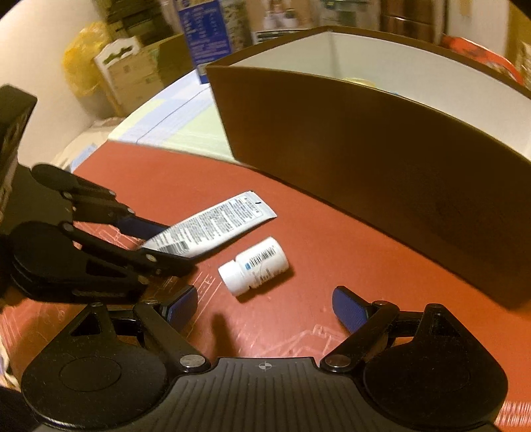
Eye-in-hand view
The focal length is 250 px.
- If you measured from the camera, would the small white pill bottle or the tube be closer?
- The small white pill bottle
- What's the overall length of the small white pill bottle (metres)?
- 0.046 m
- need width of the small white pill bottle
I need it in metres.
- 0.027 m
